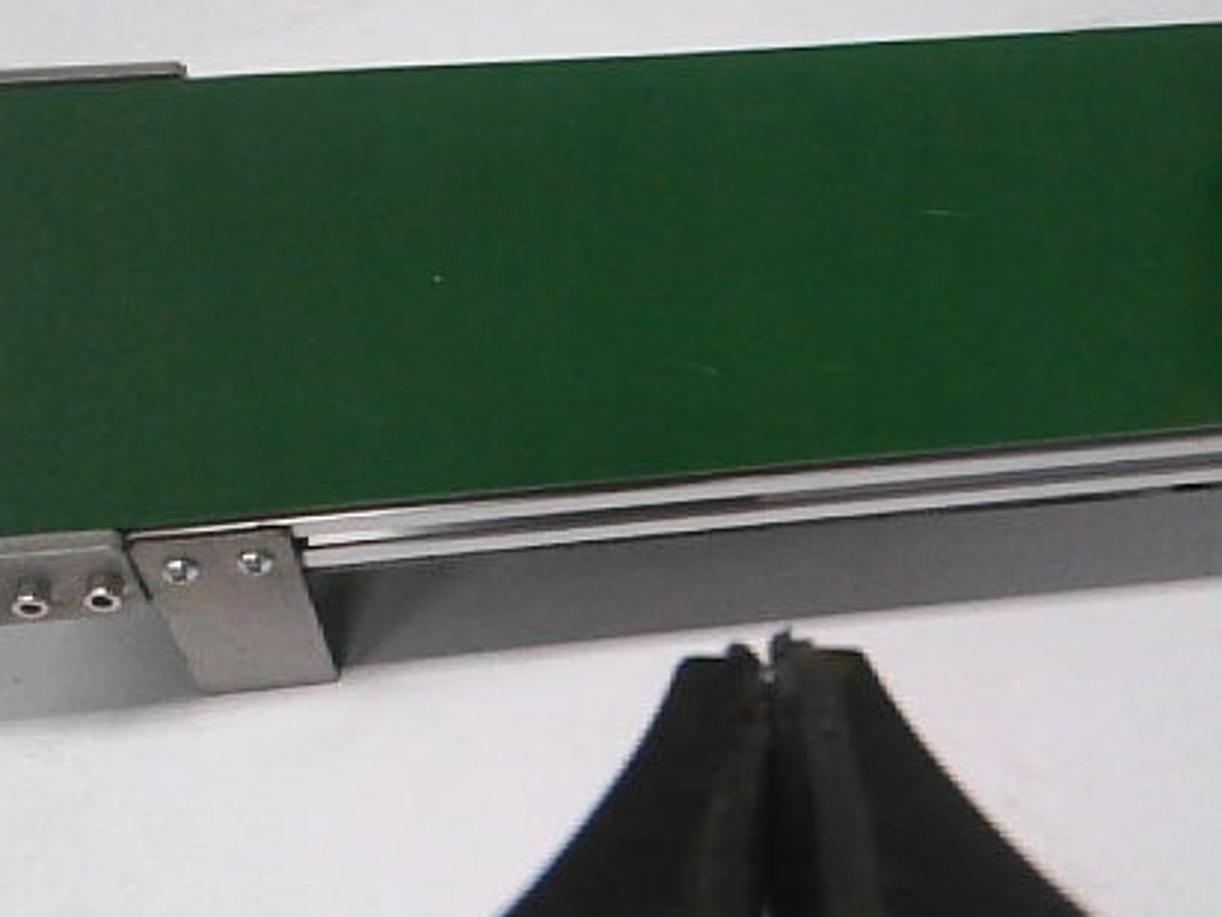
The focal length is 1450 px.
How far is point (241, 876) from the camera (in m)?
0.341
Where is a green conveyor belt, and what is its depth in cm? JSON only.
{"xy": [137, 304], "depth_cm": 35.6}
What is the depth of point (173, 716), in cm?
36.5
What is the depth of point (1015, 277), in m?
0.376
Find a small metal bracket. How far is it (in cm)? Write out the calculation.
Position in the image: (229, 592)
Edge pixels: (169, 630), (303, 584)
Size in the image = sqrt((303 - 169)**2 + (630 - 584)**2) = 142 px
Real size ~ 3.5 cm
Depth = focal length * real size / size in the image = 1450 * 3.5 / 142 = 35.7 cm
